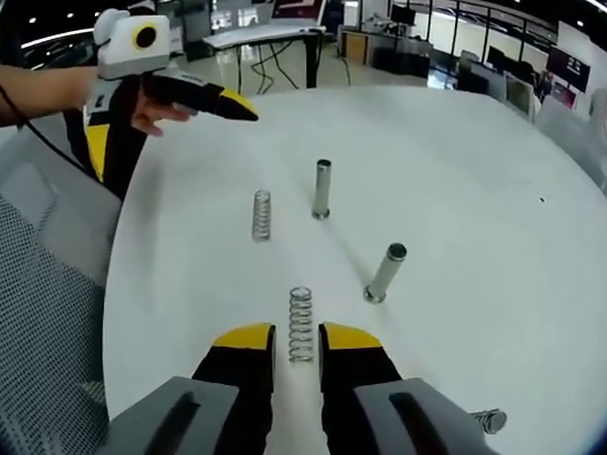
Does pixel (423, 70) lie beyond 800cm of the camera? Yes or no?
no

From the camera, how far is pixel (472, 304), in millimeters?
158mm

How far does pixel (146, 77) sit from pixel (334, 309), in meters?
0.28m

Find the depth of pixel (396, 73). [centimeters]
360cm

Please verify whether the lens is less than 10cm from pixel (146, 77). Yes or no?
no

